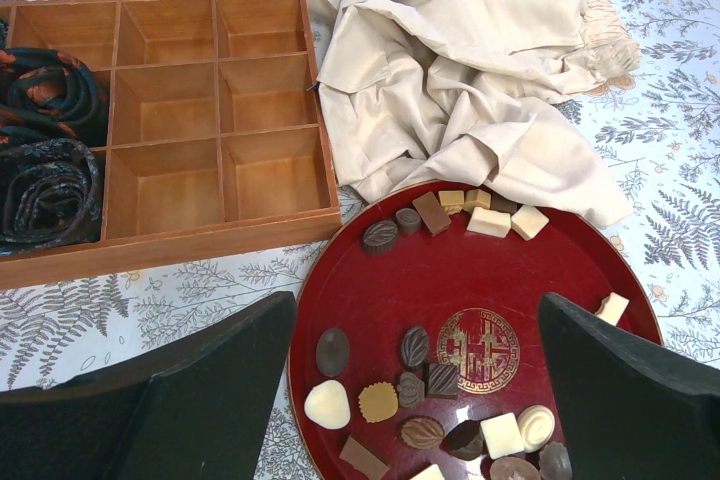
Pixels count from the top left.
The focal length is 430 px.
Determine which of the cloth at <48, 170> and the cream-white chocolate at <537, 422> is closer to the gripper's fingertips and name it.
cream-white chocolate
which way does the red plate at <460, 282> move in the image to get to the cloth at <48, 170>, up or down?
up
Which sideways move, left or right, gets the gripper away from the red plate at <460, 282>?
left
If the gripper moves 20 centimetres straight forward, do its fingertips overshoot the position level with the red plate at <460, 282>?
yes
